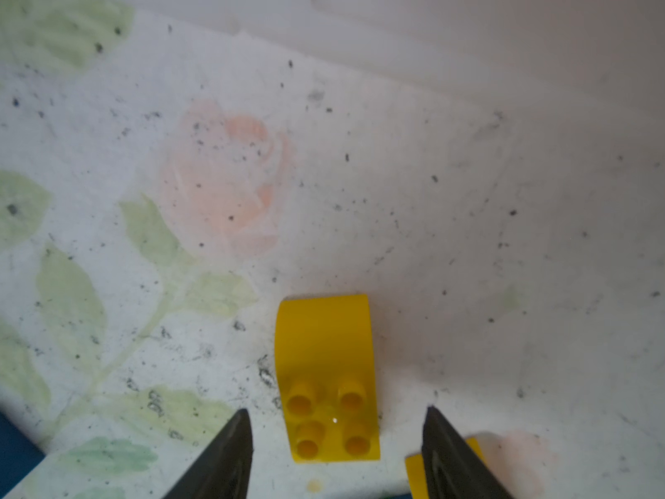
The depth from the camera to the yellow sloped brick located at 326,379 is 9.1 cm.
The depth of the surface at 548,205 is 9.4 cm.
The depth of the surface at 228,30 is 8.5 cm.
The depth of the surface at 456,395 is 11.7 cm.
